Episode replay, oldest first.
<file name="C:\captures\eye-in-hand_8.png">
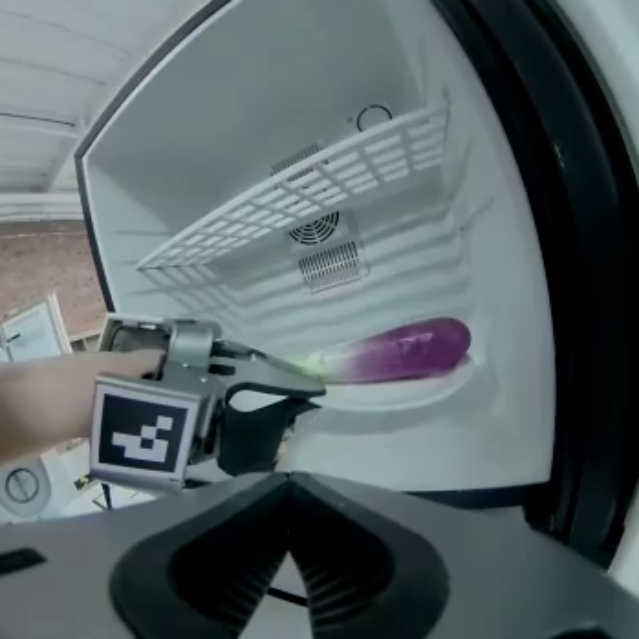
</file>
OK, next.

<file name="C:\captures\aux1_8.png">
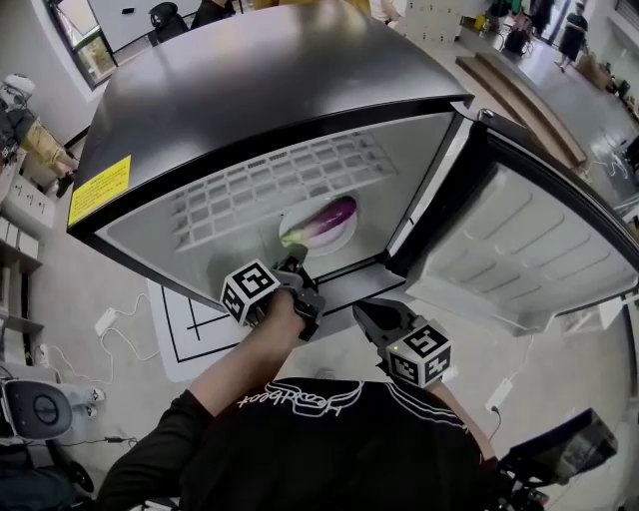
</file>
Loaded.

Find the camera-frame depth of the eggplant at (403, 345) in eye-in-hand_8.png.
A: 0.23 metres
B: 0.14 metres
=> A: 0.23 metres
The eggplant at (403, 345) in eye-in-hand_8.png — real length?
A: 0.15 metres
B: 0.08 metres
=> A: 0.15 metres
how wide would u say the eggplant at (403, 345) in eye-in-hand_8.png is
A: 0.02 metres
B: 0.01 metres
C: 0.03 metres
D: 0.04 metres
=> D: 0.04 metres
